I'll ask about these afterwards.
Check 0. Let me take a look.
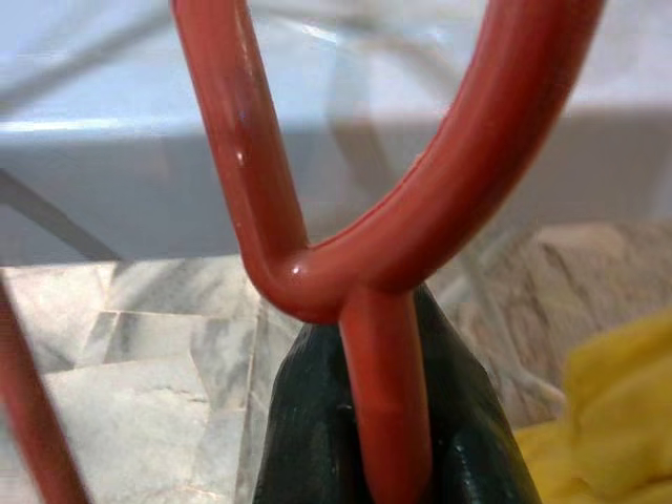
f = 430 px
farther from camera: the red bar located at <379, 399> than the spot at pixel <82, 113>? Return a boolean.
False
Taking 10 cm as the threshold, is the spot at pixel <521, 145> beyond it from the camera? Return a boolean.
False
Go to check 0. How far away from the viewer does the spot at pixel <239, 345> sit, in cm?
86.1
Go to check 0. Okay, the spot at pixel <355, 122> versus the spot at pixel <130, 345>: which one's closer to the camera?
spot at pixel <355, 122>
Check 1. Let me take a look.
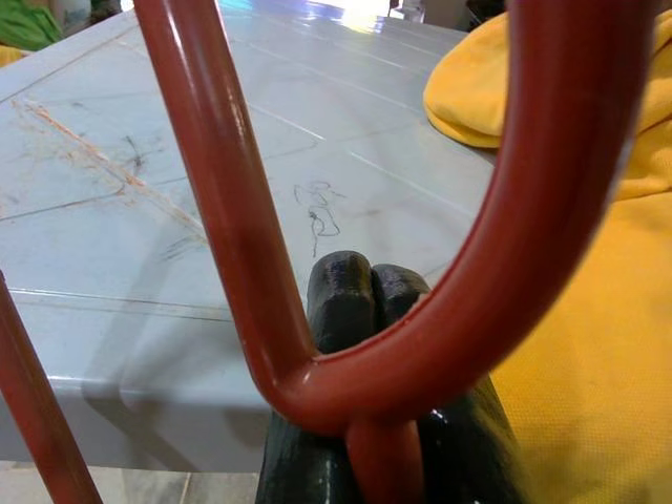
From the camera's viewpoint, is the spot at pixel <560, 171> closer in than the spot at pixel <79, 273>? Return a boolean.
True
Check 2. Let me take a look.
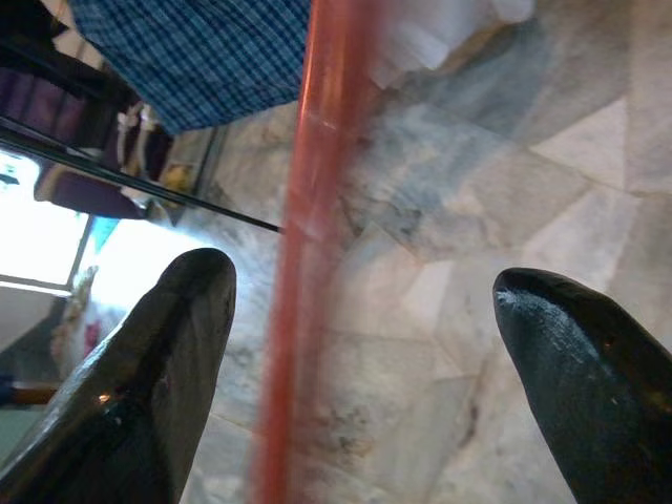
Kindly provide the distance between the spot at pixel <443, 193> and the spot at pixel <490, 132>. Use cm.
15.7
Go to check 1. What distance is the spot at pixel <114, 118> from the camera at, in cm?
24.8
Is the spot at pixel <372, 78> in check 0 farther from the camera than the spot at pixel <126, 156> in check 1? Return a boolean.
False
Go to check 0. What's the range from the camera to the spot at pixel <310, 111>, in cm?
10.2
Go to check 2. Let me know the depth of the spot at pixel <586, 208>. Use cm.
74.2
